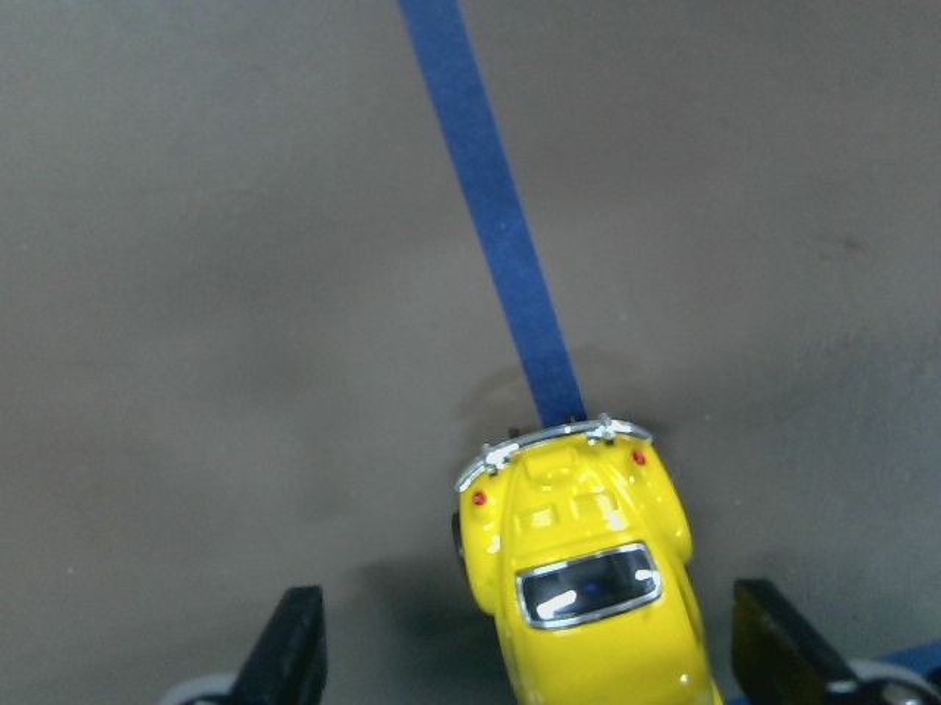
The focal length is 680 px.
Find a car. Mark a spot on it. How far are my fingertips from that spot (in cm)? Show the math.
Where the fingertips would meet: pixel (523, 598), depth ~ 16.0 cm
Car: pixel (574, 542), depth ~ 12.7 cm
Forward = object depth - fingertip depth = 12.7 - 16.0 = -3.3 cm
Right of the fingertips ~ 0.7 cm
Down from the fingertips ~ -2.2 cm
Distance = sqrt(forward**2 + right**2 + down**2) = sqrt((-3.3)**2 + 0.7**2 + (-2.2)**2) = 4.0 cm
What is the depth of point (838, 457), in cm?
15.5
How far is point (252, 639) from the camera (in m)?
0.169
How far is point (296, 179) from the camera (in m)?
0.133
